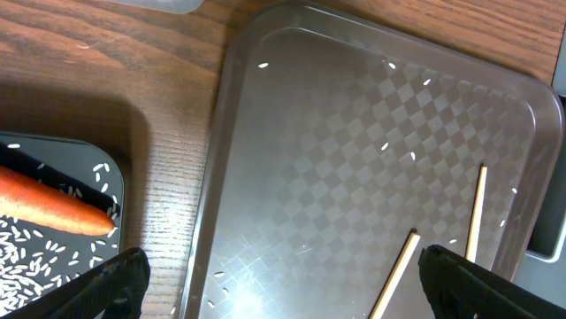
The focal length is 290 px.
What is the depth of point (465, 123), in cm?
24.4
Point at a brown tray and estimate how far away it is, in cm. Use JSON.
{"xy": [364, 116], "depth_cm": 22.3}
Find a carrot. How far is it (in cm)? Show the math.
Location: (32, 202)
Edges: (45, 225), (58, 193)
Size in the image = sqrt((58 - 45)^2 + (225 - 193)^2) = 35 px
Real size: about 2.0 cm
Depth = focal length * real size / size in the image = 290 * 2.0 / 35 = 16.6 cm
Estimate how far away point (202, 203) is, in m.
0.206
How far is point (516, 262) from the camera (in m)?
0.269
